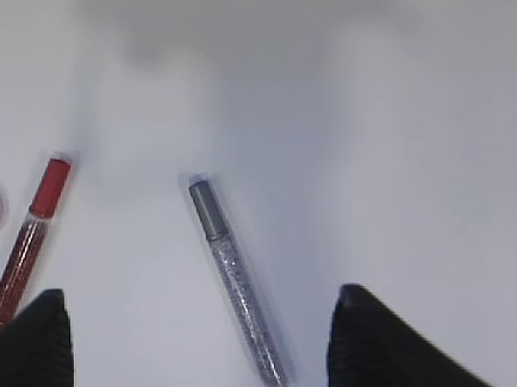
**Question:** From the wrist camera, does the silver glue pen @ x=232, y=272 show up left or right of the gripper?
**Answer:** I'm going with right.

**Question:** How far does the TCP still need to travel forward to reach the level of the silver glue pen @ x=232, y=272, in millimetres?
**Answer:** 177 mm more.

